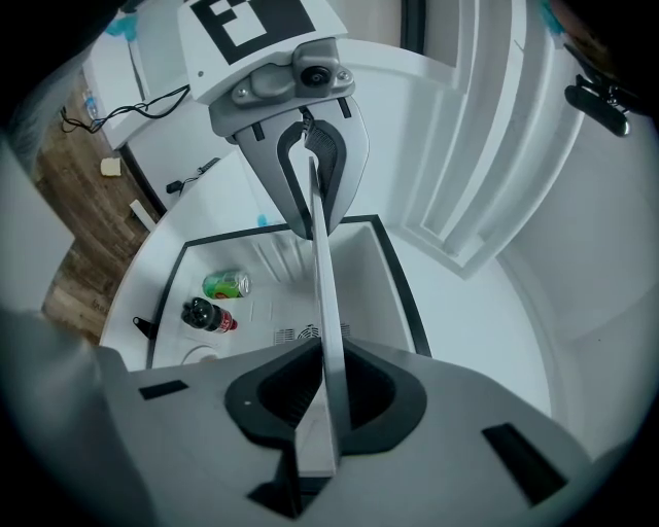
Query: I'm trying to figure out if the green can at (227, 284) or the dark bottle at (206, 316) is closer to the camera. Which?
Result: The dark bottle.
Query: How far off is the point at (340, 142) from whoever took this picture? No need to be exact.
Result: About 10 cm.
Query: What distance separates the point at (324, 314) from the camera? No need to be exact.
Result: About 9 cm.
